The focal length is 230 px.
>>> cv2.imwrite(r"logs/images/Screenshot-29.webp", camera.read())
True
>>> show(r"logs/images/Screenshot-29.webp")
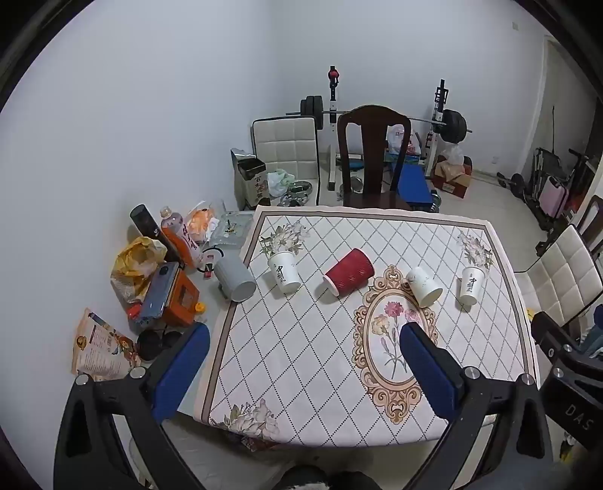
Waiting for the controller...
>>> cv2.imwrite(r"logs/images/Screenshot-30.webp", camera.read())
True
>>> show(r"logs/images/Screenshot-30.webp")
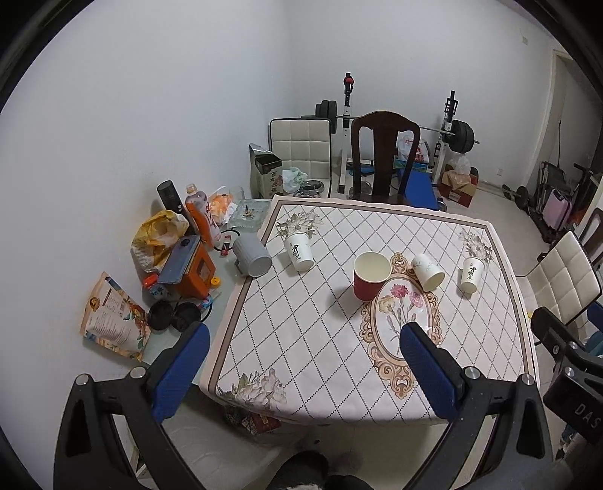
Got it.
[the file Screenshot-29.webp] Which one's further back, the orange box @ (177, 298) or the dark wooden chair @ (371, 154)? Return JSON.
{"estimate": "dark wooden chair"}
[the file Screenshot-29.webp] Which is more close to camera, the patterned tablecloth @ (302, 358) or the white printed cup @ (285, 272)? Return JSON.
{"estimate": "patterned tablecloth"}
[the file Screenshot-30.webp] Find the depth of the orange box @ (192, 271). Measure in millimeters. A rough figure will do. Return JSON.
{"estimate_mm": 521}
